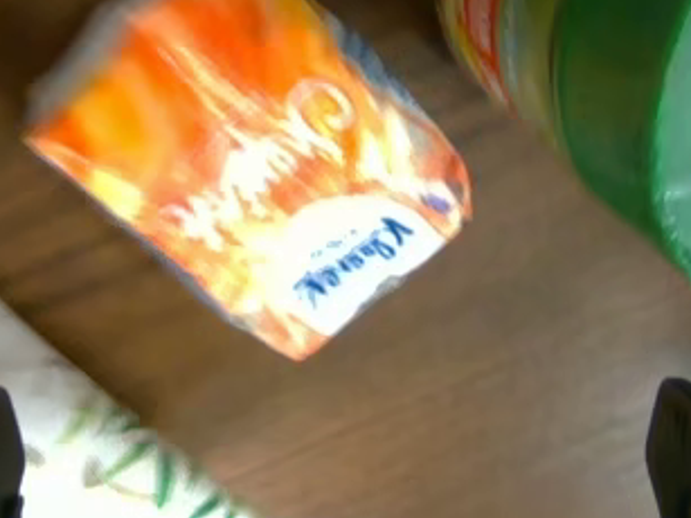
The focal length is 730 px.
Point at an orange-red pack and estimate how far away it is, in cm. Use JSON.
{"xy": [226, 115], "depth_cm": 13.2}
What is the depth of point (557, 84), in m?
0.097
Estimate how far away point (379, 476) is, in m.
0.209
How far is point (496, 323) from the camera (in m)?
0.194
